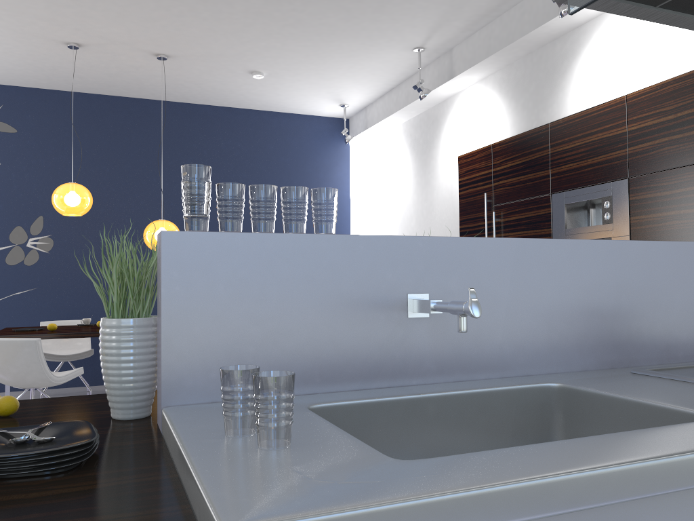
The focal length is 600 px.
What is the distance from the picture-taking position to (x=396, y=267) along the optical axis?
1562 mm

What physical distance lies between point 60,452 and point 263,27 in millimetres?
5036

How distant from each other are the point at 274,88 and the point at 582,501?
684 cm

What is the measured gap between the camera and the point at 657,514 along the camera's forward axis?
3.05 ft

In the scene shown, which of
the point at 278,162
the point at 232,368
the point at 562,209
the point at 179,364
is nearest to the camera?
the point at 232,368

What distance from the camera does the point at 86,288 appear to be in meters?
7.13

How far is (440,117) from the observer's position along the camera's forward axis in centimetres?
678

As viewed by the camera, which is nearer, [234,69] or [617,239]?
[617,239]

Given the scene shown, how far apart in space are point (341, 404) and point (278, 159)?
6977 millimetres

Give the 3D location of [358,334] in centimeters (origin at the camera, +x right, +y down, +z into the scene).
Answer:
(3, 19, 152)

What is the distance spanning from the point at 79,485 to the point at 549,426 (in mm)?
1150

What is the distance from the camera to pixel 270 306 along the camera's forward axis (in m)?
1.43

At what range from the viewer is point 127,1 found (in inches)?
193

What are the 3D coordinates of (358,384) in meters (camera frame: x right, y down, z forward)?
(0.03, 0.31, 1.51)

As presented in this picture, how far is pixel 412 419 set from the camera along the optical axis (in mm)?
1442

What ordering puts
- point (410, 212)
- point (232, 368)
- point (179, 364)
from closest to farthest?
point (232, 368), point (179, 364), point (410, 212)

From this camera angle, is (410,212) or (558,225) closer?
(558,225)

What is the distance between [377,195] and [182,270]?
23.2 ft

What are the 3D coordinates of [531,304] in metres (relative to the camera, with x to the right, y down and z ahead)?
(0.53, 0.13, 1.72)

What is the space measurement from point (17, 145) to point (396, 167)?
178 inches

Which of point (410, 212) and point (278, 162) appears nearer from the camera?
point (410, 212)

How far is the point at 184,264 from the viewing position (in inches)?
53.6

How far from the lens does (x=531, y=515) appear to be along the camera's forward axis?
81 centimetres
